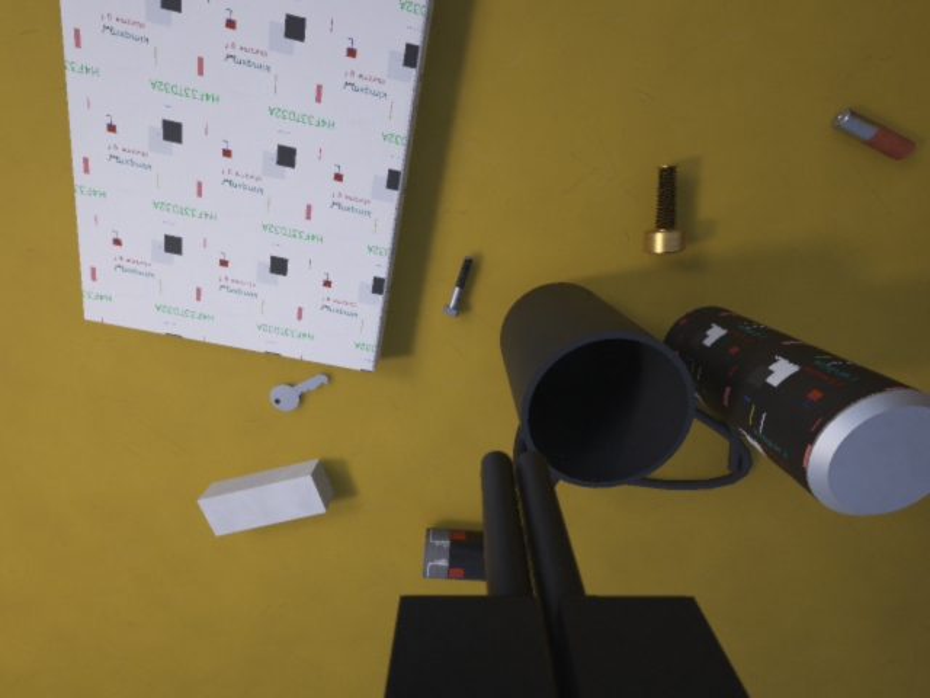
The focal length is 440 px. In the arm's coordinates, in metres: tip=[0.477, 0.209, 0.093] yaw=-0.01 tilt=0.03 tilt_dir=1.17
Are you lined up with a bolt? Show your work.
Bolt: pixel (458, 288)
Going straight down, the gripper lands at: (478, 286)
Offset right in the image ≈ -0.012 m
Offset up in the image ≈ 0.001 m
Image right, in the arm's axes = (cos(yaw), sin(yaw)) = (cos(-0.01), sin(-0.01)) = (1.000, -0.010)
Image up, in the arm's axes = (-sin(yaw), cos(yaw)) = (0.010, 1.000)
Move = offset right · image right + offset up · image up = -0.012 · (1.000, -0.010) + 0.001 · (0.010, 1.000) = (-0.012, 0.001) m
Target = tip + move = (0.477, 0.209) + (-0.012, 0.001) = (0.465, 0.210) m
Distance to move = √((-0.012)² + 0.001²) = 0.012 m
Lined up (within 0.02 m)? 0.012 < 0.02, so yes
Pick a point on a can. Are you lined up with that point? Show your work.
Can: pixel (810, 410)
Going straight down, the gripper lands at: (478, 286)
Offset right in the image ≈ 0.121 m
Offset up in the image ≈ -0.024 m
Image right, in the arm's axes = (cos(yaw), sin(yaw)) = (cos(-0.01), sin(-0.01)) = (1.000, -0.010)
Image up, in the arm's axes = (-sin(yaw), cos(yaw)) = (0.010, 1.000)
Move = offset right · image right + offset up · image up = 0.121 · (1.000, -0.010) + (-0.024) · (0.010, 1.000) = (0.121, -0.025) m
Target = tip + move = (0.477, 0.209) + (0.121, -0.025) = (0.598, 0.184) m
Distance to move = √(0.121² + (-0.025)²) = 0.124 m
Lined up (within 0.02 m)? 0.124 ≥ 0.02, so no
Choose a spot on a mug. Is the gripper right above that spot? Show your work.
Mug: pixel (592, 388)
Going straight down, the gripper lands at: (478, 286)
Offset right in the image ≈ 0.071 m
Offset up in the image ≈ -0.060 m
Image right, in the arm's axes = (cos(yaw), sin(yaw)) = (cos(-0.01), sin(-0.01)) = (1.000, -0.010)
Image up, in the arm's axes = (-sin(yaw), cos(yaw)) = (0.010, 1.000)
Move = offset right · image right + offset up · image up = 0.071 · (1.000, -0.010) + (-0.060) · (0.010, 1.000) = (0.070, -0.061) m
Target = tip + move = (0.477, 0.209) + (0.070, -0.061) = (0.547, 0.148) m
Distance to move = √(0.070² + (-0.061)²) = 0.093 m
Lined up (within 0.02 m)? 0.093 ≥ 0.02, so no
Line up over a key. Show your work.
Key: pixel (294, 391)
Going straight down, the gripper lands at: (478, 286)
Offset right in the image ≈ -0.120 m
Offset up in the image ≈ -0.068 m
Image right, in the arm's axes = (cos(yaw), sin(yaw)) = (cos(-0.01), sin(-0.01)) = (1.000, -0.010)
Image up, in the arm's axes = (-sin(yaw), cos(yaw)) = (0.010, 1.000)
Move = offset right · image right + offset up · image up = -0.120 · (1.000, -0.010) + (-0.068) · (0.010, 1.000) = (-0.121, -0.067) m
Target = tip + move = (0.477, 0.209) + (-0.121, -0.067) = (0.356, 0.142) m
Distance to move = √((-0.121)² + (-0.067)²) = 0.138 m
Lined up before moving (within 0.02 m)? 0.138 ≥ 0.02, so no
